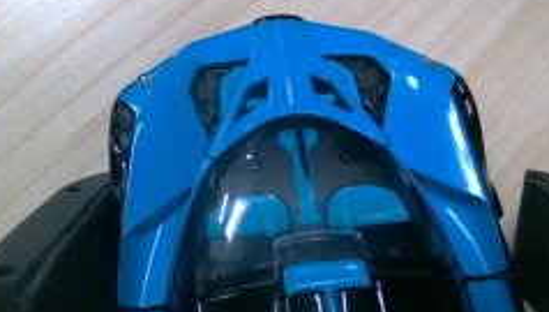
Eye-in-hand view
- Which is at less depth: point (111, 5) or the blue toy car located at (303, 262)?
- the blue toy car located at (303, 262)
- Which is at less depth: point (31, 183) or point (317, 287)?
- point (317, 287)
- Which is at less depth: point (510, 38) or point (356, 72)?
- point (356, 72)
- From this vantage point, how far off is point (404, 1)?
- 0.135 m
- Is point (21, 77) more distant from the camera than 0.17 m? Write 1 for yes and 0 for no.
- 0
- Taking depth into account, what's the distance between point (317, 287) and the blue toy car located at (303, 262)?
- 0.004 m
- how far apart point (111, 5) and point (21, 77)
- 0.030 m
